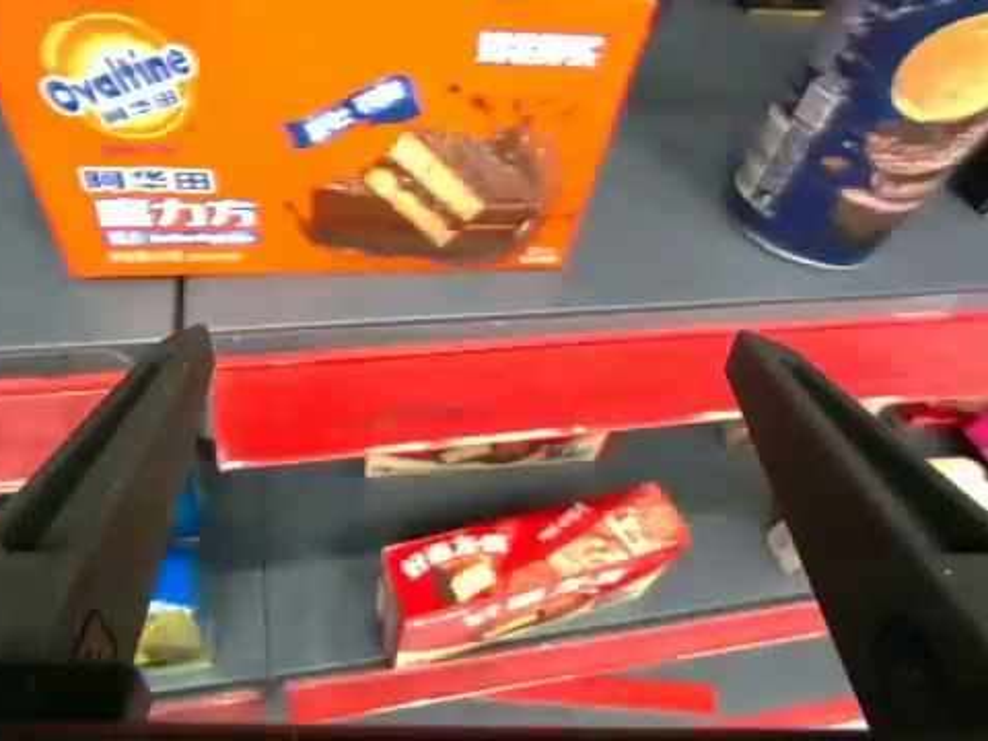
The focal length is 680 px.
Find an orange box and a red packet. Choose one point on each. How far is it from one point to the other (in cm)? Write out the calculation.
Orange box: at (305, 134), depth ~ 20.3 cm
Red packet: at (534, 567), depth ~ 50.3 cm
Difference in the image plane ~ 24.9 cm
Depth difference = 50.3 - 20.3 = 30.0 cm
Distance = sqrt(difference in the image plane**2 + depth difference**2) = sqrt(24.9**2 + 30.0**2) = 39.0 cm
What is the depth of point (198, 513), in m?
0.57
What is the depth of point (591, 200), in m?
0.29
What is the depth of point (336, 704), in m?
0.56
